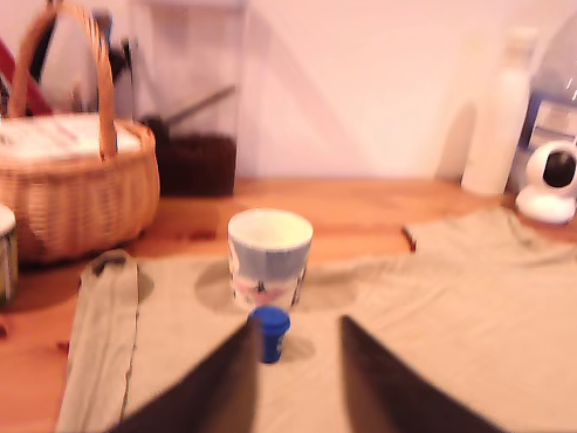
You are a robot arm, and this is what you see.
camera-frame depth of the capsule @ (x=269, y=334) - 425 millimeters
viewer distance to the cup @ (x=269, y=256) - 475 millimeters
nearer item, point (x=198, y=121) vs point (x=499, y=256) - point (x=499, y=256)
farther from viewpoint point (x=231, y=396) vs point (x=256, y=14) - point (x=256, y=14)
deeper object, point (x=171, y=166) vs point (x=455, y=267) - point (x=171, y=166)
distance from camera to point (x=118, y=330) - 461 millimeters
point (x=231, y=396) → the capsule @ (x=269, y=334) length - 337 millimeters
